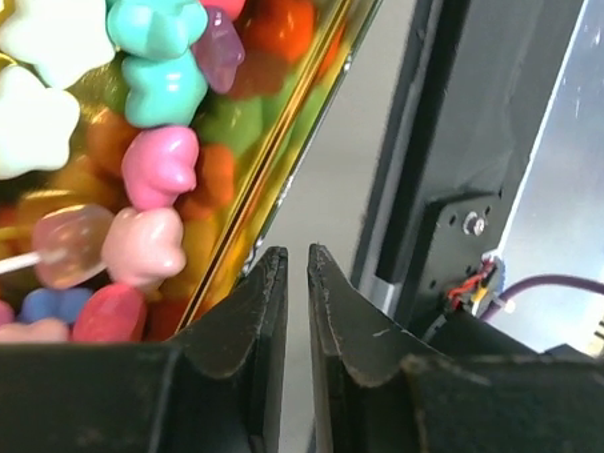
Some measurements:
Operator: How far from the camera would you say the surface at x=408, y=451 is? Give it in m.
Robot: 0.036m.
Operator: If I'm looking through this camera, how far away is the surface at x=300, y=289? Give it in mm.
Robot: Approximately 230mm.
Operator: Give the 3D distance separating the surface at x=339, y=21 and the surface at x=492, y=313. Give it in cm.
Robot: Close to 32.4cm.
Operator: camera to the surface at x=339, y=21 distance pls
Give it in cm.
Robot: The camera is 12.7cm from the surface at x=339, y=21.
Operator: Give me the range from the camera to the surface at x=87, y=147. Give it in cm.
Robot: Maybe 12.6cm.
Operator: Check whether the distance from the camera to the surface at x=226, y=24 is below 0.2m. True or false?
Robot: true
